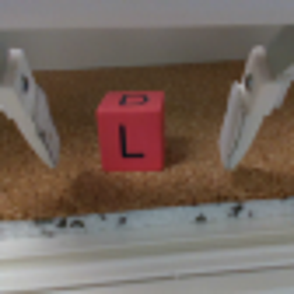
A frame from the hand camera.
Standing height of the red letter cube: 36mm
